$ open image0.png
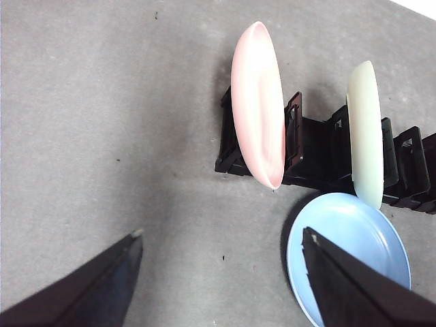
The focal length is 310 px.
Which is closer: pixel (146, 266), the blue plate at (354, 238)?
pixel (146, 266)
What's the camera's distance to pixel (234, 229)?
approximately 40.9 cm
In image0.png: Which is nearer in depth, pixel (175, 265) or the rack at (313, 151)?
pixel (175, 265)
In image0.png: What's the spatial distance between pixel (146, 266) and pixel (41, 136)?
approximately 19.9 cm
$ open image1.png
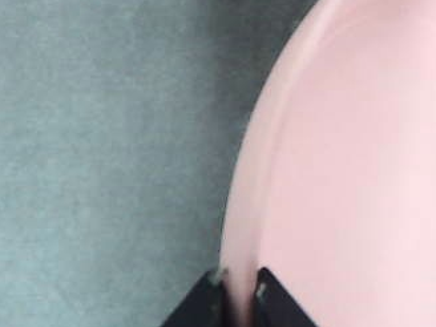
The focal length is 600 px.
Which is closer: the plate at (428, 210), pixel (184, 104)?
the plate at (428, 210)
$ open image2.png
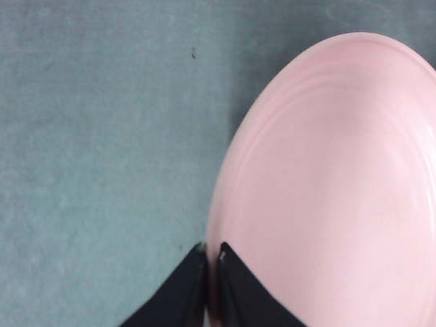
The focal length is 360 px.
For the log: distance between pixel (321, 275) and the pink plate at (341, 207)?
approximately 3.6 cm
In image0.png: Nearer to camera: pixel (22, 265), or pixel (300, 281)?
pixel (22, 265)
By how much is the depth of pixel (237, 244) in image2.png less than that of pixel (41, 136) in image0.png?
22.7 cm
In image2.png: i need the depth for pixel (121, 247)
approximately 42.9 cm
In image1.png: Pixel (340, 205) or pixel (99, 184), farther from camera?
pixel (99, 184)
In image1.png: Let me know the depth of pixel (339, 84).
approximately 16.9 cm
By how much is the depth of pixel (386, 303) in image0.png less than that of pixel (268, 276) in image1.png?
4.6 cm
